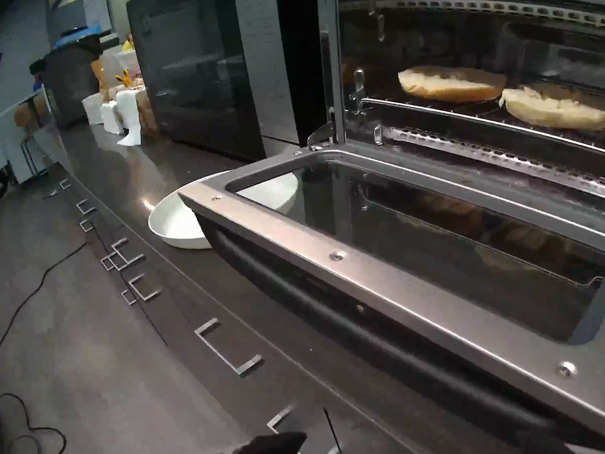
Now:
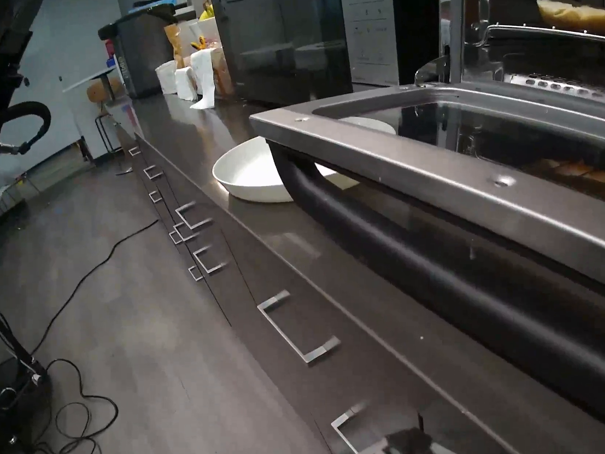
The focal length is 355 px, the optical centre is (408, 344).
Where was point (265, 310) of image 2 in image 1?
[200, 333]
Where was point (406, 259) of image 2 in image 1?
[297, 297]
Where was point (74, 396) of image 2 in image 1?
[22, 429]
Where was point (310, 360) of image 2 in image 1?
[241, 372]
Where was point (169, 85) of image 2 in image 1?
[95, 116]
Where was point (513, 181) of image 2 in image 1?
[345, 255]
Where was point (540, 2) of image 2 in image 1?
[400, 76]
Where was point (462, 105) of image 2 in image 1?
[346, 163]
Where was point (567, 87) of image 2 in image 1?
[431, 140]
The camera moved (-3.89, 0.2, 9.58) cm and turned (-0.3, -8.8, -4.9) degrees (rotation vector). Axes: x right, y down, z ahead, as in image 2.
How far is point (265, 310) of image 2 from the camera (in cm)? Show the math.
Match in image 1: (200, 333)
Lens distortion: too large to triangulate
Estimated depth ≈ 37.1 cm
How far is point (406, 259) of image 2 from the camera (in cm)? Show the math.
Match in image 1: (297, 297)
Lens distortion: small
Corrected for the turn = (297, 297) rotated by (0.3, 8.8, 4.9) degrees = (359, 290)
Parallax in x = 359 - 406 = -47 px
Pixels from centre = 359 - 408 = -49 px
Depth = (focal length * move right - pixels from centre * move ahead) / parallax = (355 * (-3.89) - (-49) * 9.58) / (-47) = (-1380.95 - (-469.42)) / (-47) = -911.53 / (-47) = 19.4 cm
